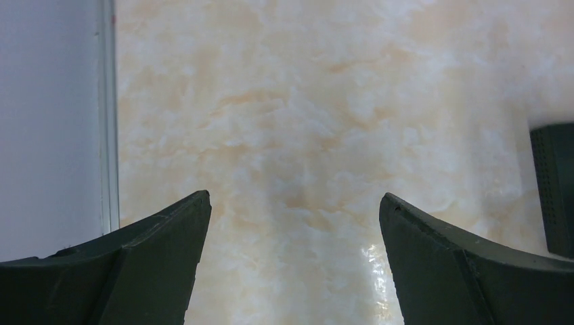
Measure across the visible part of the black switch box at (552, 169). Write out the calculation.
Real size ≈ 10.0 cm
Edges: (552, 124), (552, 252)
Size in the image = 252 - 124 = 128 px
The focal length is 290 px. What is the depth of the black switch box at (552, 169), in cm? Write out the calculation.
Distance = focal length * real size / size in the image = 290 * 10.0 / 128 = 22.7 cm
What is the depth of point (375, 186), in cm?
26.1
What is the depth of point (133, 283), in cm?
8.1
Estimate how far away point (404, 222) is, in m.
0.113
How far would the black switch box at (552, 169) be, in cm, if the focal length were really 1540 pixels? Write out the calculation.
Distance = focal length * real size / size in the image = 1540 * 10.0 / 128 = 120.3 cm
